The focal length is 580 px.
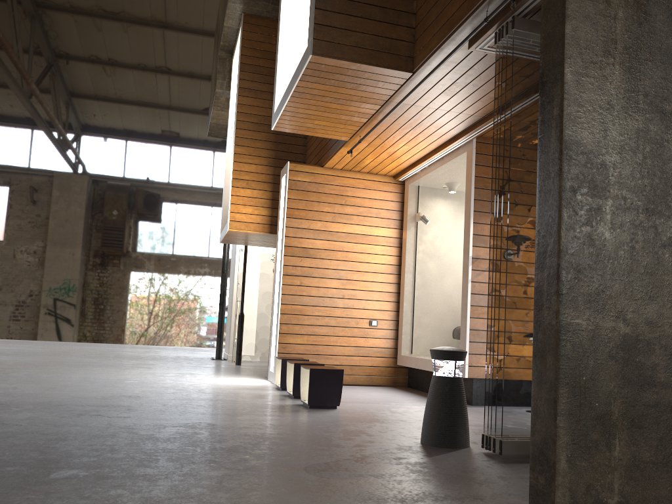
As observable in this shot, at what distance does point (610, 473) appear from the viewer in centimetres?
203

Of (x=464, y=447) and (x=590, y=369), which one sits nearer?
(x=590, y=369)

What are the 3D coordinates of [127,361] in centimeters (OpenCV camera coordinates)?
(-374, 145, 1044)

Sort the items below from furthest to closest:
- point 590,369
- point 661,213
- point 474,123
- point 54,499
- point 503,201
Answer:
point 474,123 → point 503,201 → point 54,499 → point 661,213 → point 590,369

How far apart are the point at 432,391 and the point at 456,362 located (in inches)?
10.7

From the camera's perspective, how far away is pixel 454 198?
28.2 feet

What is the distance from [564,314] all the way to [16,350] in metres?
12.3

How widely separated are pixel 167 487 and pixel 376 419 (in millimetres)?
2712

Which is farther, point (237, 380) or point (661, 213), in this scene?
point (237, 380)

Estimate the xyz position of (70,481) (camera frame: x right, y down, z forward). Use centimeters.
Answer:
(-125, 94, 273)

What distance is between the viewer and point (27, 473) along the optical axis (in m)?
2.83

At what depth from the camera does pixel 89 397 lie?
5.61 metres

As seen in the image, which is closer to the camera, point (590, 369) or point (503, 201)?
point (590, 369)

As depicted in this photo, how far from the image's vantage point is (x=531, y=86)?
4006mm

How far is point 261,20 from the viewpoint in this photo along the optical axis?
30.8ft

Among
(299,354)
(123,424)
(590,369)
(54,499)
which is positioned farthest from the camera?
(299,354)

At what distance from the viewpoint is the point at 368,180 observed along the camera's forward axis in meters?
8.45

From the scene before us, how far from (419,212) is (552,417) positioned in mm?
6601

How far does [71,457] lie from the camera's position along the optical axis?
320 centimetres

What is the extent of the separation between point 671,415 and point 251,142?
7999 mm

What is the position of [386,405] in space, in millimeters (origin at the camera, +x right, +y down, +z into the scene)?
(545, 1330, 6227)

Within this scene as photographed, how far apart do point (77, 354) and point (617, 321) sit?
37.7 feet

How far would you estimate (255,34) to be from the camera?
30.6ft
